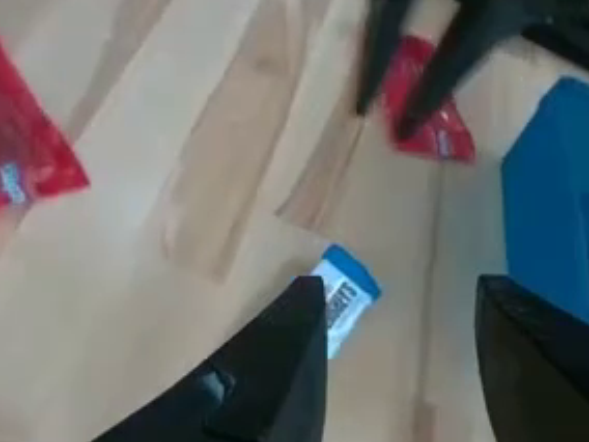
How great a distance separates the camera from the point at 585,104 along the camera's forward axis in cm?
40.2

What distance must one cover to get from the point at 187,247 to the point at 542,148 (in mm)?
211

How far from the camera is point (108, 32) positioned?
0.365 m

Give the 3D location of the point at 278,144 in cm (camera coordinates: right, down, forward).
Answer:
(-0.8, -4.2, 36.6)

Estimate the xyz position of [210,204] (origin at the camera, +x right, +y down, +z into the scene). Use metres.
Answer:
(-0.039, -0.008, 0.327)

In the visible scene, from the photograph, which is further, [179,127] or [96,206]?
[179,127]

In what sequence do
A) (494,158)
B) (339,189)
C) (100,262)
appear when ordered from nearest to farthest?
(100,262) < (339,189) < (494,158)

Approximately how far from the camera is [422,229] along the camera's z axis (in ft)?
1.221

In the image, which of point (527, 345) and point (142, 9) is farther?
point (142, 9)

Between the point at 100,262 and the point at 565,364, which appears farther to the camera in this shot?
the point at 100,262

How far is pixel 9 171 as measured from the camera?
28.8 centimetres

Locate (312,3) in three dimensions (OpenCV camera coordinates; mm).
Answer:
(13, -148, 454)

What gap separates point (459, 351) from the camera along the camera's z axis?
334 mm

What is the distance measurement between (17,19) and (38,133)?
0.077 m

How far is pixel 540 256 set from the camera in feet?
1.132

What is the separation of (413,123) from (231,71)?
18.5 cm

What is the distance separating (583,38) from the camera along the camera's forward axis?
1.761 ft

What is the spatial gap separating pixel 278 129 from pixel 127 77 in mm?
83

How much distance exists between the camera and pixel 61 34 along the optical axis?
13.82 inches

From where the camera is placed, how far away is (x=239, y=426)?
0.062m

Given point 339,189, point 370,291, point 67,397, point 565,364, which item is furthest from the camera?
point 339,189

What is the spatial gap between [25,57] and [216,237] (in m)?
0.129

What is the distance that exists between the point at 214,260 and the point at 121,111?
0.298 feet
